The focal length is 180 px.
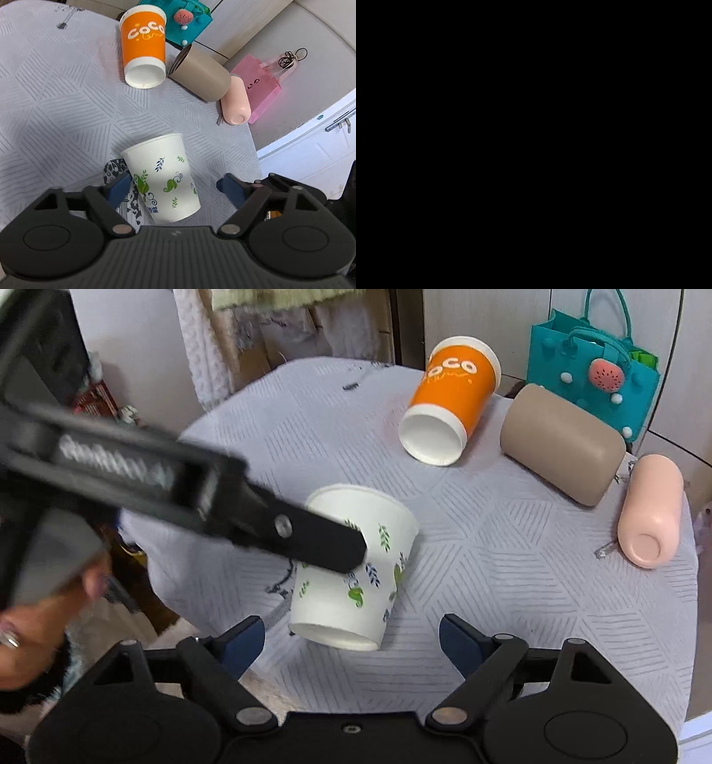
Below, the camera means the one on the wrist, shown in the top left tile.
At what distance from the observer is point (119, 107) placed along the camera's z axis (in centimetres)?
23.0

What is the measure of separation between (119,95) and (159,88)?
79 mm

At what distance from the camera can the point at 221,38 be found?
97.4cm

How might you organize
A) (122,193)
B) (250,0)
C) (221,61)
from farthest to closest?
1. (221,61)
2. (250,0)
3. (122,193)

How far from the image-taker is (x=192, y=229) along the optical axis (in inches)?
2.46

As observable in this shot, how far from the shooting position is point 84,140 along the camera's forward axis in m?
0.184

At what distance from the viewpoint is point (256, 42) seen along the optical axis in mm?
982

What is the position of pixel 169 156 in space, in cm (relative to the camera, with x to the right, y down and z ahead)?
(-0.7, 1.0, 15.6)

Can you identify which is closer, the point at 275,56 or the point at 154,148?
the point at 154,148

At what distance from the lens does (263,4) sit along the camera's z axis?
744 millimetres

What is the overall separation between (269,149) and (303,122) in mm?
243

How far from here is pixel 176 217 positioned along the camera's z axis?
0.165 m

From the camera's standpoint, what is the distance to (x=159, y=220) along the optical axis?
171 millimetres

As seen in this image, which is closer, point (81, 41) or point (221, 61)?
point (81, 41)

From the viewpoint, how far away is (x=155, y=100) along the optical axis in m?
0.275

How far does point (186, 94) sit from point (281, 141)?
70.2cm

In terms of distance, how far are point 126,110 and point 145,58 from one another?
0.240 ft

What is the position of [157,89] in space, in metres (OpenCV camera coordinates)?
(-0.033, -0.089, 0.289)

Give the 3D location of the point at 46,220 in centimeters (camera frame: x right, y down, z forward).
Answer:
(-5.3, 3.2, 5.6)

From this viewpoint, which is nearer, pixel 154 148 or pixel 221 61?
pixel 154 148

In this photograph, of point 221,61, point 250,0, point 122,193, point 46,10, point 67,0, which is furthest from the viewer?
point 221,61

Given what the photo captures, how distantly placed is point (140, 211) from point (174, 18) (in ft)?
2.305

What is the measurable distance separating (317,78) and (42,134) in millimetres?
982
